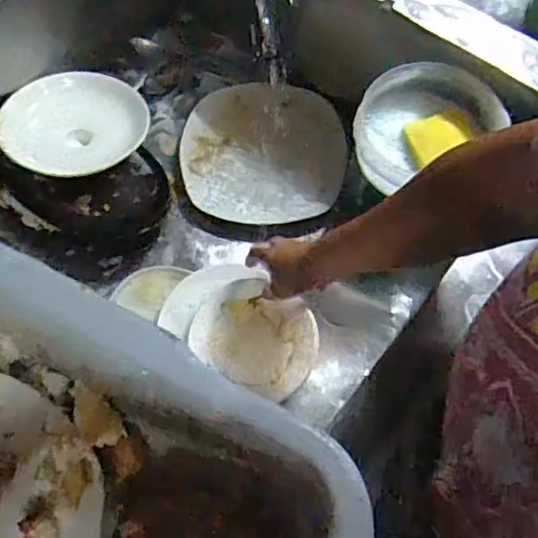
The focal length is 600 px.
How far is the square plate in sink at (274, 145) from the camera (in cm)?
89.3
